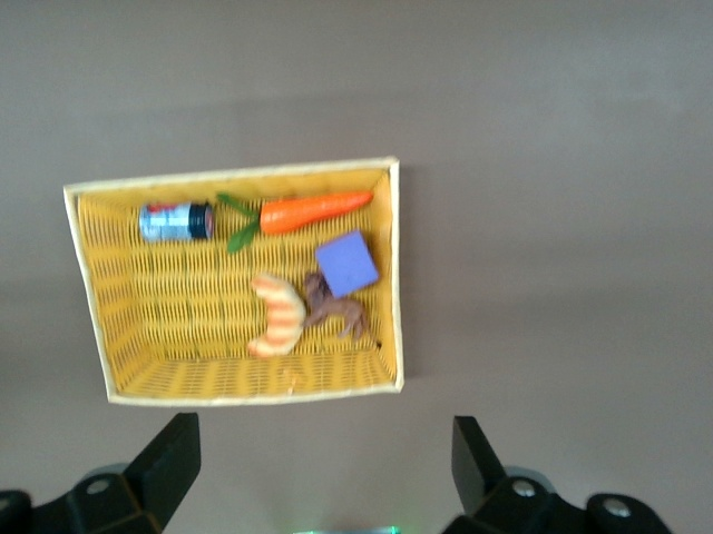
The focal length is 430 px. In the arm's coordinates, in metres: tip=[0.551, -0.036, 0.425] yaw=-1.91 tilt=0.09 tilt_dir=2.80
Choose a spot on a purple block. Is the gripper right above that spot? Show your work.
Purple block: pixel (345, 260)
Going straight down, the gripper lands at: (346, 257)
Error right in the image: about -0.001 m
Error up in the image: about -0.003 m
Image right, in the arm's axes = (cos(yaw), sin(yaw)) = (cos(-1.91), sin(-1.91)) = (-0.333, -0.943)
Image up, in the arm's axes = (-sin(yaw), cos(yaw)) = (0.943, -0.333)
Move = error right * image right + error up * image up = -0.001 * (-0.333, -0.943) + (-0.003) * (0.943, -0.333) = (-0.002, 0.002) m
New position = tip + move = (0.551, -0.036) + (-0.002, 0.002) = (0.549, -0.034) m
Distance to move = sqrt((-0.002)^2 + 0.002^2) = 0.003 m
Lined up (within 0.02 m)? 0.003 < 0.02, so yes
